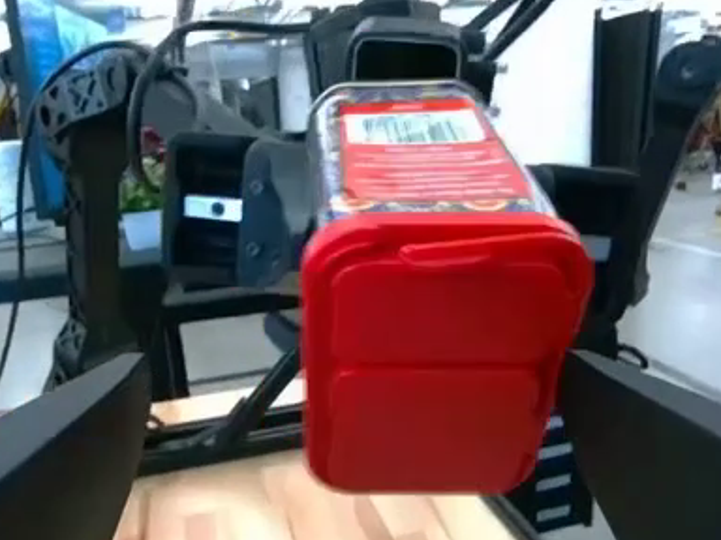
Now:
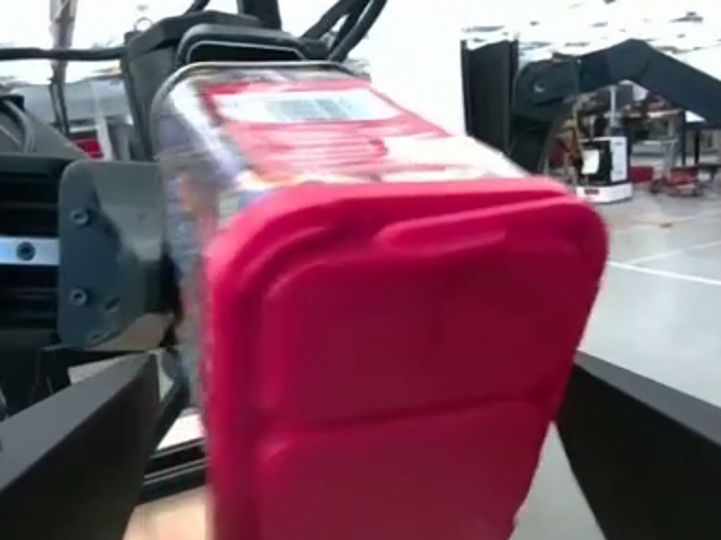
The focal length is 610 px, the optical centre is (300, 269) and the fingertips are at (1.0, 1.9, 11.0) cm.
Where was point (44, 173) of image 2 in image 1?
[233, 148]
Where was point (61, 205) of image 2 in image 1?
[244, 176]
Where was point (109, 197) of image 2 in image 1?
[279, 173]
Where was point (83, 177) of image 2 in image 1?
[262, 155]
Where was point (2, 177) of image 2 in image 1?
[204, 150]
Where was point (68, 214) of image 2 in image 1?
[249, 184]
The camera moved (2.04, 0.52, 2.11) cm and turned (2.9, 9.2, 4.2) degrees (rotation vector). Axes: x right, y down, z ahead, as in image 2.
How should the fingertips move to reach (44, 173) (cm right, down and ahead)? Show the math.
Match in image 1: (233, 148)
Lens distortion: small
Without the rotation = (233, 148) rotated by (-2.9, -9.2, -4.2) degrees = (124, 185)
Disparity in x = 124 − 44 = 80 px
Pixels from centre = 124 − 300 = -176 px
Depth = (focal length × move right − pixels from centre × move ahead) / disparity = (610 × 2.04 − (-176) × 2.11) / 80 = (1244.4 − (-371.36)) / 80 = 1615.76 / 80 = 20.2 cm
Right of the camera = (x − centre x) × depth / focal length = (44 − 300) × 20.2 / 610 = -8.5 cm
Down from the camera = (y − centre y) × depth / focal length = (173 − 269) × 20.2 / 610 = -3.2 cm
Offset = (right, down, depth) − fingertips = (-8.5, -3.2, 20.2) − (1.0, 1.9, 11.0) = (-9.5, -5.1, 9.2) cm
Between the fingers? no
